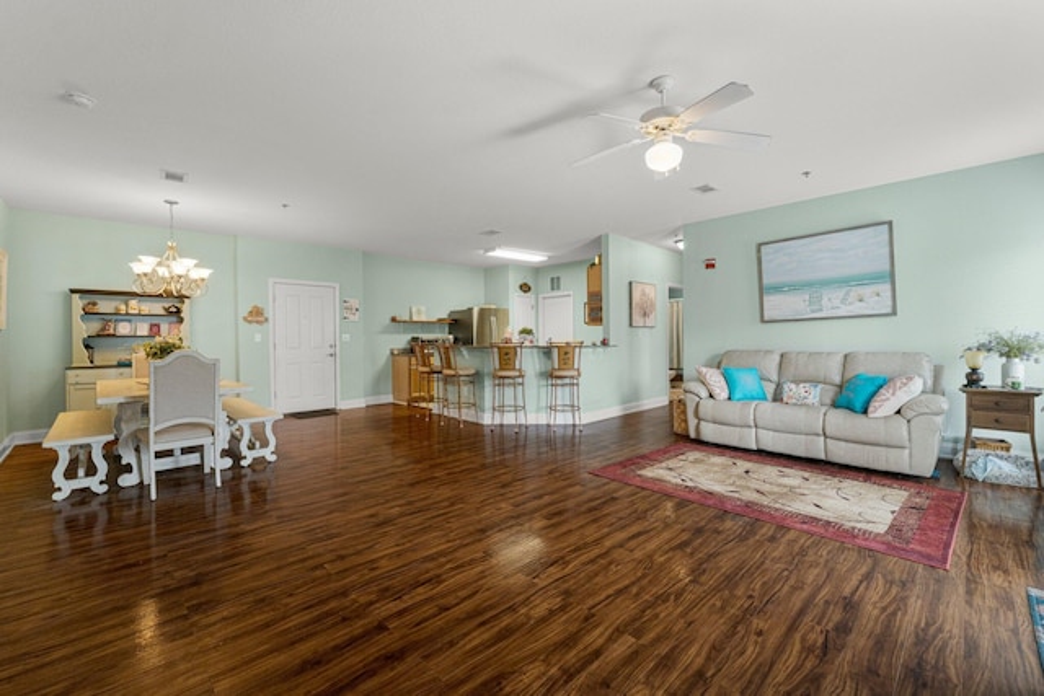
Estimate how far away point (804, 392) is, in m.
4.58
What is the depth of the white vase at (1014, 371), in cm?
366.8
